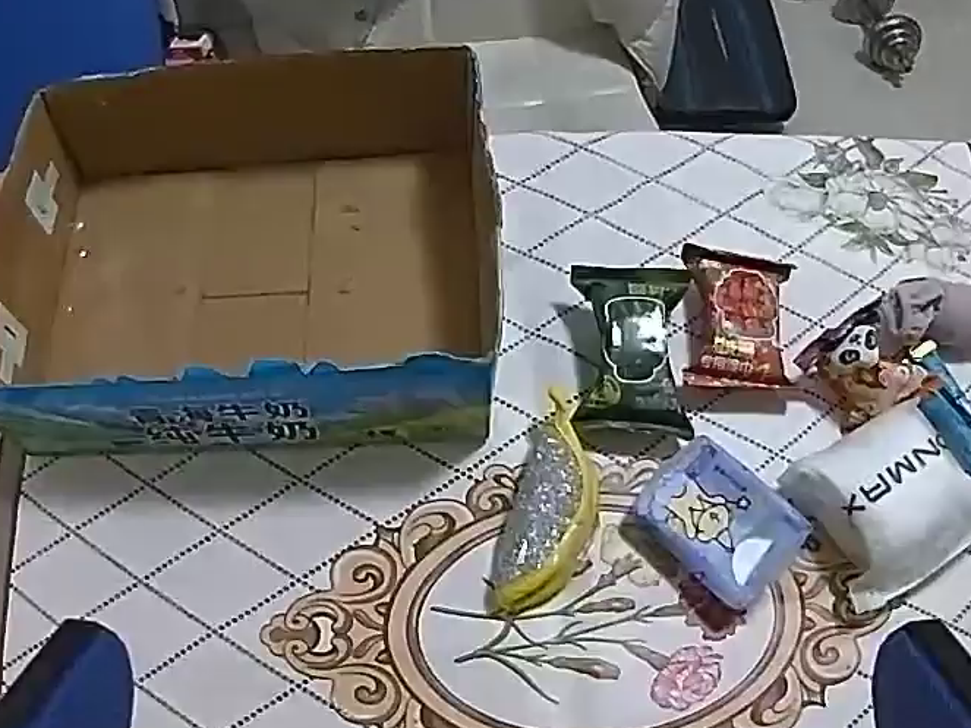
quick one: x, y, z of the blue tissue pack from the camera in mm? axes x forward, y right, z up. (512, 126, -95)
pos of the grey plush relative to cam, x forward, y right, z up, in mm (578, 323, 28)
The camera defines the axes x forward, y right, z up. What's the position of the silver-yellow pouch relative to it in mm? (510, 24, -85)
